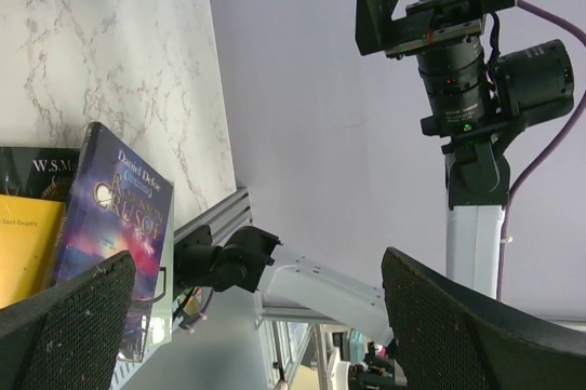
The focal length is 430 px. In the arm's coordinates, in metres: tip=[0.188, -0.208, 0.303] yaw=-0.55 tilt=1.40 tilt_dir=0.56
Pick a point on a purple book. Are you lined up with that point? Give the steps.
Purple book: pixel (118, 203)
Where the gripper would land if it went straight down: left of the picture
Error right in the picture ≈ 0.206 m
Error up in the picture ≈ 0.073 m
Picture right, in the arm's axes = (cos(yaw), sin(yaw)) = (cos(-0.55), sin(-0.55)) = (0.853, -0.523)
Picture up, in the arm's axes = (-sin(yaw), cos(yaw)) = (0.523, 0.853)
Move = error right × picture right + error up × picture up = 0.206 × (0.853, -0.523) + 0.073 × (0.523, 0.853) = (0.214, -0.045) m
Goal = tip + move = (0.188, -0.208) + (0.214, -0.045) = (0.402, -0.253) m
Length of the move = √(0.214² + (-0.045)²) = 0.219 m
Lined up (within 0.02 m)? 0.219 ≥ 0.02, so no
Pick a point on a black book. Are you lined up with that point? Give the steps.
Black book: pixel (34, 172)
Where the gripper would land if it went straight down: left of the picture
Error right in the picture ≈ 0.134 m
Error up in the picture ≈ 0.091 m
Picture right, in the arm's axes = (cos(yaw), sin(yaw)) = (cos(-0.55), sin(-0.55)) = (0.853, -0.523)
Picture up, in the arm's axes = (-sin(yaw), cos(yaw)) = (0.523, 0.853)
Move = error right × picture right + error up × picture up = 0.134 × (0.853, -0.523) + 0.091 × (0.523, 0.853) = (0.162, 0.008) m
Goal = tip + move = (0.188, -0.208) + (0.162, 0.008) = (0.350, -0.200) m
Length of the move = √(0.162² + 0.008²) = 0.162 m
Lined up (within 0.02 m)? 0.162 ≥ 0.02, so no
